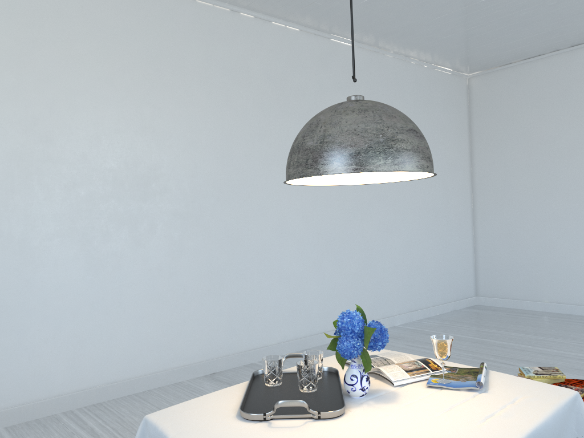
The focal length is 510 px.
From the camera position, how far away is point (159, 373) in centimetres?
456

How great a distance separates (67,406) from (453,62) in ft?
21.6

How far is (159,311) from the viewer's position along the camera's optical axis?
460 cm

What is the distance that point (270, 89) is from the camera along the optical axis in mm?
5482

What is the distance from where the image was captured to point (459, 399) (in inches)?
77.9

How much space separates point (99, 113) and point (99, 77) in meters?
0.30

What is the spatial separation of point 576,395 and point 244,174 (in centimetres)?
384

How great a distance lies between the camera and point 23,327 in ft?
12.7

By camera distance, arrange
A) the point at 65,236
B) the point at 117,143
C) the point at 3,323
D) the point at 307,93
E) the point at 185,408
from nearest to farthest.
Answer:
the point at 185,408
the point at 3,323
the point at 65,236
the point at 117,143
the point at 307,93

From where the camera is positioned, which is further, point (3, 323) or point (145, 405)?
point (145, 405)

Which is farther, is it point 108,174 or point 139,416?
point 108,174

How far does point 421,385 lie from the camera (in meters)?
2.16

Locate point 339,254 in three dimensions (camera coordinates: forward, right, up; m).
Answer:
(6.12, 0.58, -0.31)

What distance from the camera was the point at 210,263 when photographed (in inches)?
195

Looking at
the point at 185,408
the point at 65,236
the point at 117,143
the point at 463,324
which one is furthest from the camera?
the point at 463,324

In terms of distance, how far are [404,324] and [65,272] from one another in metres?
4.43

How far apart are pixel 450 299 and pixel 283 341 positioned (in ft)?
10.7

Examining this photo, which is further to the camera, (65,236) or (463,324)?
(463,324)

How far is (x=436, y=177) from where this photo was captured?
748 cm

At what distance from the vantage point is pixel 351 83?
632cm

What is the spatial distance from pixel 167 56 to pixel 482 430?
4.18 metres

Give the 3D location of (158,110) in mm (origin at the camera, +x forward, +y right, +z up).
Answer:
(4636, -1221, 1080)

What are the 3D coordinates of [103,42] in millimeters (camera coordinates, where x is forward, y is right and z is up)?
(4316, -1609, 1585)
